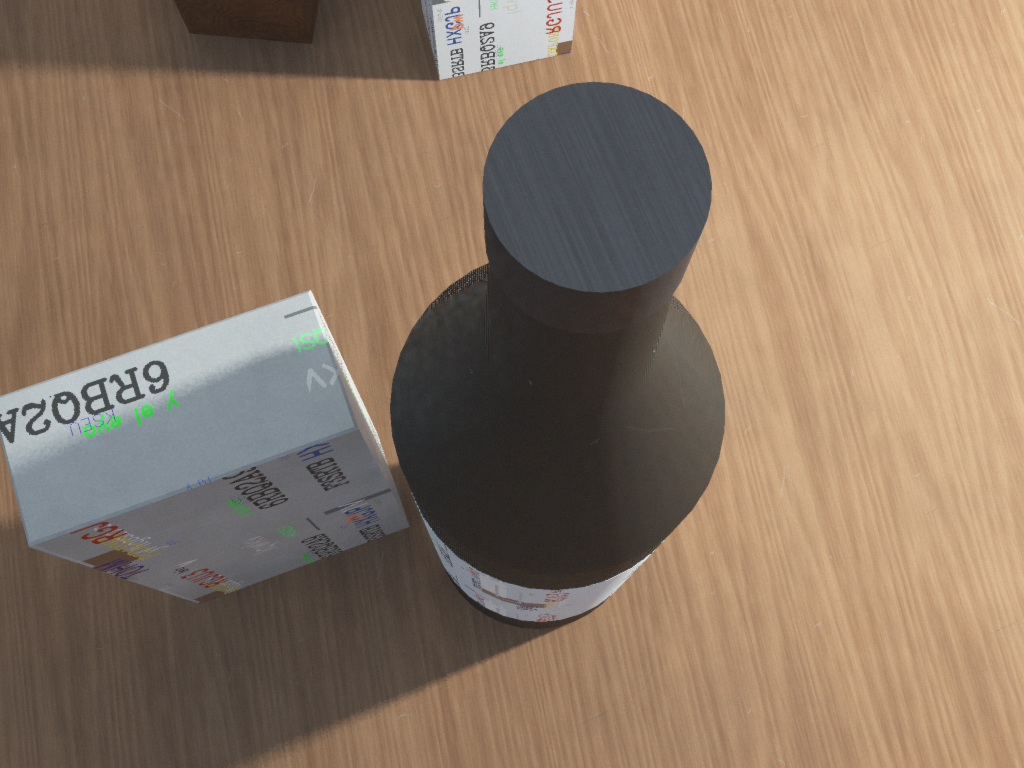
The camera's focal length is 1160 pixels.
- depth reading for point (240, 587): 17in
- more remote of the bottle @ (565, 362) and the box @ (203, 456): The box
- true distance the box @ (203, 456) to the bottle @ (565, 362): 5in
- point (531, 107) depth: 6in
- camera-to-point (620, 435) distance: 9in
